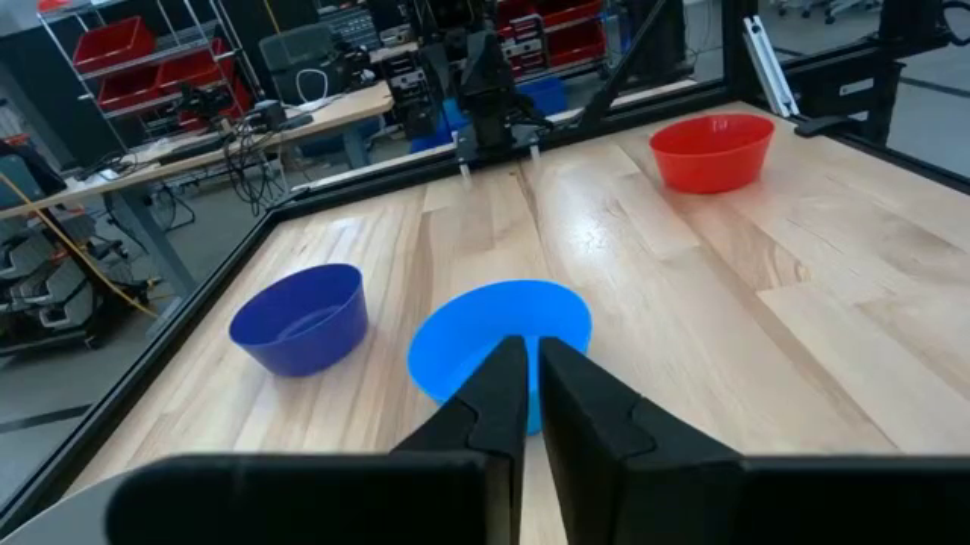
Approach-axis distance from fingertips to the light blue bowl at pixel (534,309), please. About 23.2cm
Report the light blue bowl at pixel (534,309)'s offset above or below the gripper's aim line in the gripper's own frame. Down 8.9cm
